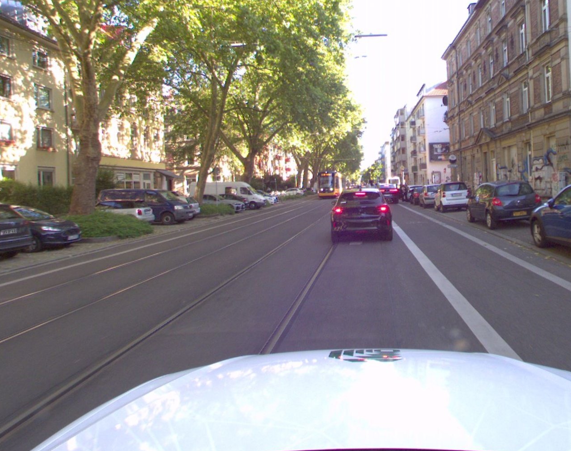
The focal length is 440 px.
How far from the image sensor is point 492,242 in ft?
34.7

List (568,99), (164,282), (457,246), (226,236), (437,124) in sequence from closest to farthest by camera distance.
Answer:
(164,282)
(457,246)
(226,236)
(568,99)
(437,124)

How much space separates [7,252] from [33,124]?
21317 mm

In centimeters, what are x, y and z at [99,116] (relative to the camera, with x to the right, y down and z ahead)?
(-737, -449, 1900)

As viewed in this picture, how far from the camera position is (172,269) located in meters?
9.39

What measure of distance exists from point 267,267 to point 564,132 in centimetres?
1810

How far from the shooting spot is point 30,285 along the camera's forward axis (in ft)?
29.5

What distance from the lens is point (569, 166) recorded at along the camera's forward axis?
1893 centimetres

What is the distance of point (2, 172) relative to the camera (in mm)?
31121

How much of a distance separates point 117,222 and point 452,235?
43.3 feet

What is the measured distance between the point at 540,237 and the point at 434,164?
183ft

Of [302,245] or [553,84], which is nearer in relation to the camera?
[302,245]

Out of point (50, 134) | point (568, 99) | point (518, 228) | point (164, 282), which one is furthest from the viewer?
point (50, 134)

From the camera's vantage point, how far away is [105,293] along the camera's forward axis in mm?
7447

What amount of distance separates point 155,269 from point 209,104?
27.3m

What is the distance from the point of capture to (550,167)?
21.5 metres

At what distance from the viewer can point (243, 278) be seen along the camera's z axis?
7765 mm

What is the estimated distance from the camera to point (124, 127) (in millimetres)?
43082

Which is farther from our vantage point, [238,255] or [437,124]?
[437,124]

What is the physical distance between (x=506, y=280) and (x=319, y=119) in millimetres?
36576

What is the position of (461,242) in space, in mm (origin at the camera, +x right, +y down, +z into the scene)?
(4577, 445, 10705)

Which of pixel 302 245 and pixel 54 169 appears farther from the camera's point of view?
pixel 54 169

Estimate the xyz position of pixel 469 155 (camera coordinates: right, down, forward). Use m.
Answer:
(17.34, -6.35, 38.17)
